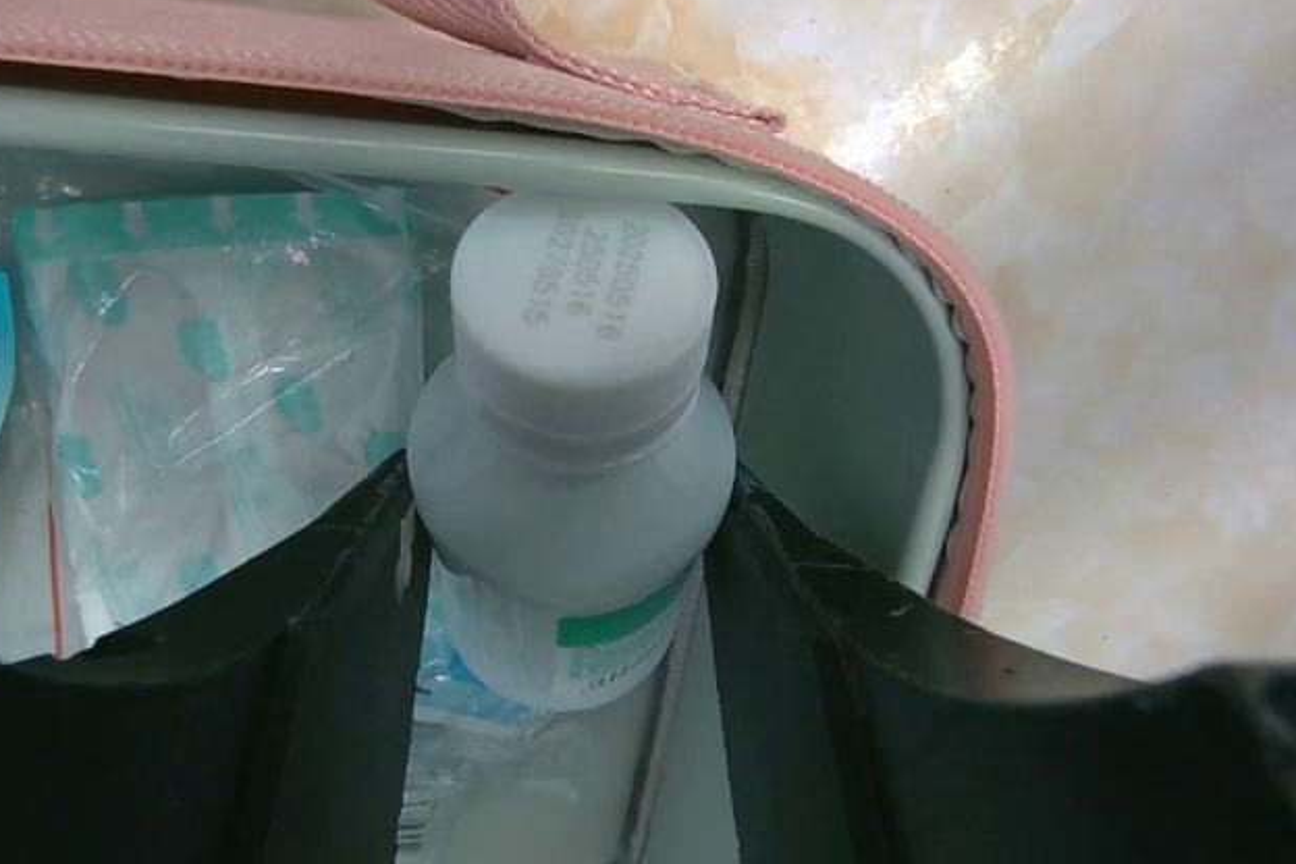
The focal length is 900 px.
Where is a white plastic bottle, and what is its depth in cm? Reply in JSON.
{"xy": [572, 433], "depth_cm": 9.9}
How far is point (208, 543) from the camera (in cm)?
16.3
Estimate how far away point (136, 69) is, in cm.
7.7
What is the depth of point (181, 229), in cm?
15.0
